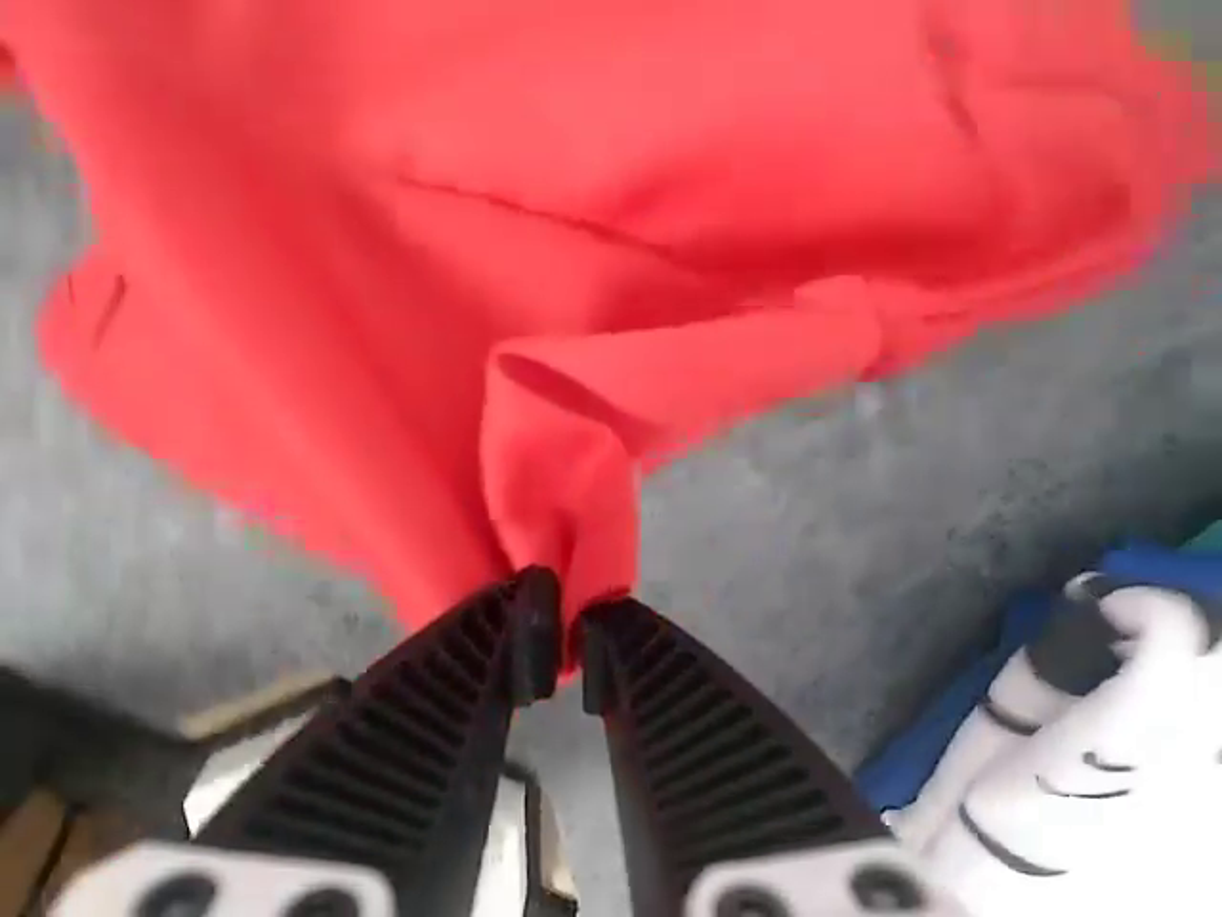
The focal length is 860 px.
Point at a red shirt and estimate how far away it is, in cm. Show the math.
Location: (573, 268)
Opposite edges: (44, 315), (1035, 315)
Size in pixels = 1035 - 44 = 991 px
Physical size ~ 22.8 cm
Depth = focal length * physical size / size in pixels = 860 * 22.8 / 991 = 19.8 cm
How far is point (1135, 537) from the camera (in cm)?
22.5
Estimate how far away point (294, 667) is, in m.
0.251
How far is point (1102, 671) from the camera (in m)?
0.177
